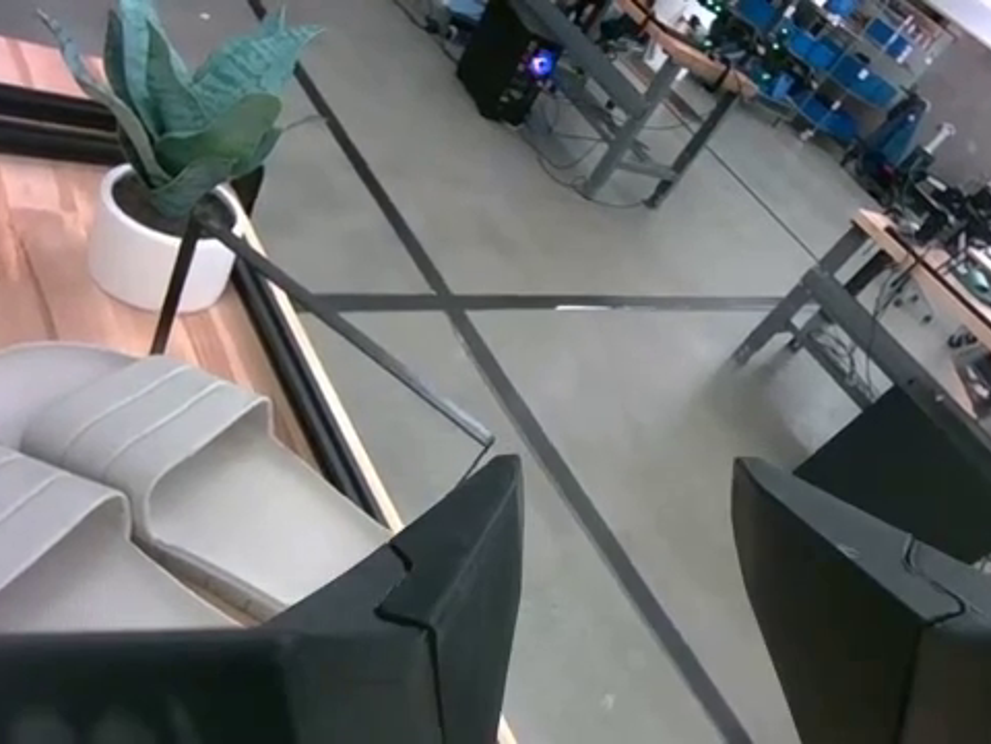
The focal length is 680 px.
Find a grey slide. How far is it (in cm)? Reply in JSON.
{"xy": [137, 422], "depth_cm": 34.4}
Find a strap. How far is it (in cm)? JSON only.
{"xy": [9, 505], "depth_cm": 28.6}
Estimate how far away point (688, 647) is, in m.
1.769
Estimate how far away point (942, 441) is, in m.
2.288
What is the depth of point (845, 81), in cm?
476.9
